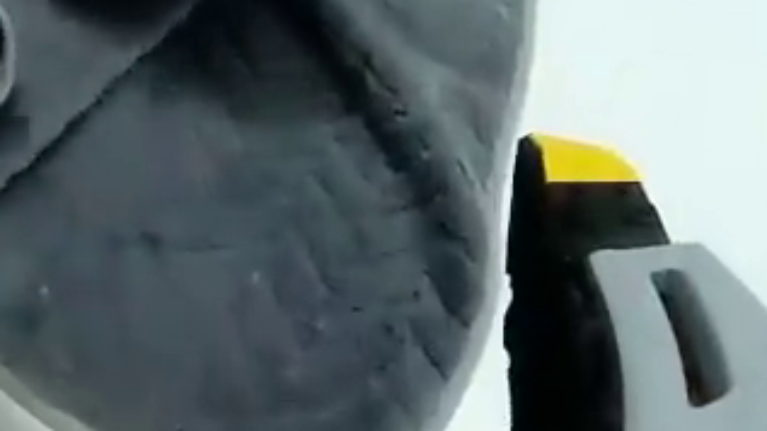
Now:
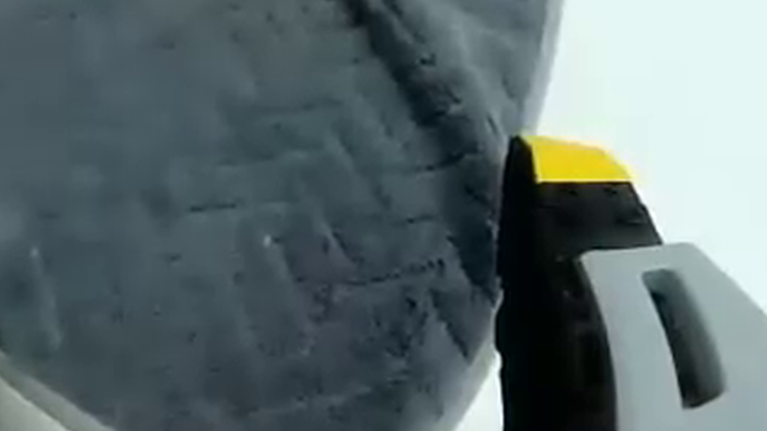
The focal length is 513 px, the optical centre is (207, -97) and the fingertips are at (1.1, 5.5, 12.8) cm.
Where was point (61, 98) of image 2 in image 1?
[59, 158]
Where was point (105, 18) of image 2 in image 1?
[98, 84]
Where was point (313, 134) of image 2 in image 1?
[295, 180]
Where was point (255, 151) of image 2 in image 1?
[242, 196]
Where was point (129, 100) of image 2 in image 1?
[123, 156]
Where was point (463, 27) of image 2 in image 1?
[434, 79]
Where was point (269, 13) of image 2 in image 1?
[252, 72]
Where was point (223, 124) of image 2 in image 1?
[211, 174]
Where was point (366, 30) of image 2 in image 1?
[342, 84]
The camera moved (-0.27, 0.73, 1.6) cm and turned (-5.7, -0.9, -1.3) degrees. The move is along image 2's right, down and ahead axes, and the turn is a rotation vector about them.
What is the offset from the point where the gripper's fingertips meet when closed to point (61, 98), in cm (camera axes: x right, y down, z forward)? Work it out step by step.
Match in image 1: (59, 158)
Lens distortion: too large to triangulate
Estimated depth ≈ 14.9 cm
Right of the camera ≈ -4.6 cm
Down from the camera ≈ 6.1 cm
Offset = (right, down, depth) − fingertips = (-4.6, 6.1, 14.9) − (1.1, 5.5, 12.8) = (-5.7, 0.6, 2.1) cm
If I closed now, would that point be between the fingertips? no
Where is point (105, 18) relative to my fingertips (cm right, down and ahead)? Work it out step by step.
Match in image 1: (98, 84)
Lens distortion: small
Corrected for the turn = (98, 84) rotated by (5.7, 0.9, 1.3) degrees = (106, 26)
Disparity in y = 26 − 18 = 8 px, too small to triangulate
Estimated depth ≈ 17.9 cm
Right of the camera ≈ -3.7 cm
Down from the camera ≈ 4.1 cm
Offset = (right, down, depth) − fingertips = (-3.7, 4.1, 17.9) − (1.1, 5.5, 12.8) = (-4.8, -1.4, 5.1) cm
If I closed now, would that point be between the fingertips? no
